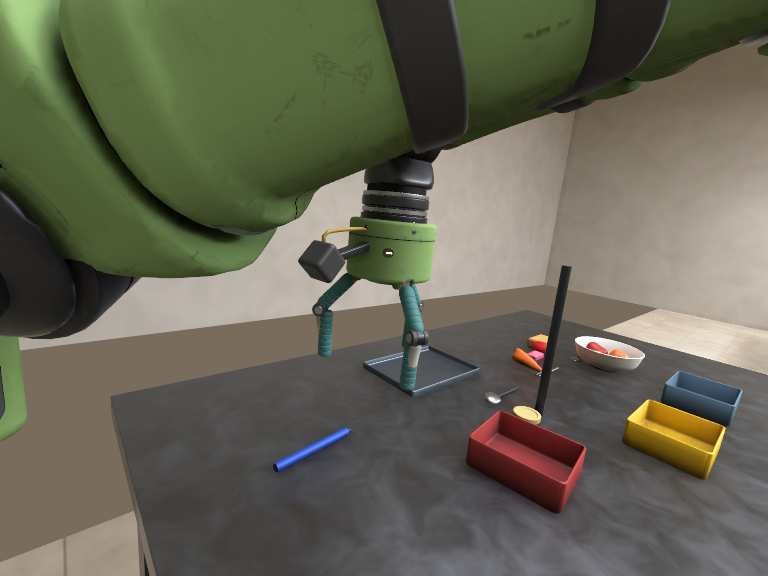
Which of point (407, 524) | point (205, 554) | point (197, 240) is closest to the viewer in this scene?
point (197, 240)

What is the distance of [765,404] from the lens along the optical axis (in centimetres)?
81.7

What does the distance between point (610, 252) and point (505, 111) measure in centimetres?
799.9

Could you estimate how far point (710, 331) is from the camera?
16.625ft

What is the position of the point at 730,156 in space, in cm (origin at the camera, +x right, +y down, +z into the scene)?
(526.7, -199.9, 557.5)

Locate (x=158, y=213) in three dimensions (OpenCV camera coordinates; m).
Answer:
(-0.065, -0.021, 0.105)

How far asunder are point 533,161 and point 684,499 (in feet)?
22.843

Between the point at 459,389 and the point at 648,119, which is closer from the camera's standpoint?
the point at 459,389

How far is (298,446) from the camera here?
1.737ft

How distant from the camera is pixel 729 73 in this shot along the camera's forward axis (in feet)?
18.127

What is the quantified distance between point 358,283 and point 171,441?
13.166 feet

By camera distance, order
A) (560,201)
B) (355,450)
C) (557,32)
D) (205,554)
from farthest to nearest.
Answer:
(560,201), (355,450), (205,554), (557,32)

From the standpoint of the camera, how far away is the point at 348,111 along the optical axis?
8.9cm

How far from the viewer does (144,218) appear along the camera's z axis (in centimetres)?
10.3

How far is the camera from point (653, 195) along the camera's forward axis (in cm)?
632.5

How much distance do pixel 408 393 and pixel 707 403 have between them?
23.04 inches

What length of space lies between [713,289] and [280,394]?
7.476 metres

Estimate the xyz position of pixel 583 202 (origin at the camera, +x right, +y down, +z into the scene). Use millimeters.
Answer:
(3903, -1673, 7174)

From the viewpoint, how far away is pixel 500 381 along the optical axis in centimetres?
81.0

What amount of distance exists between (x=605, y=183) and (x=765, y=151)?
81.83 inches

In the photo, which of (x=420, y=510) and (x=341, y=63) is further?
(x=420, y=510)

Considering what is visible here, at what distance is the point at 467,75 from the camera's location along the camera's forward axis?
8.6 cm

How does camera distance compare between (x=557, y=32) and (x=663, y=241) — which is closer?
(x=557, y=32)
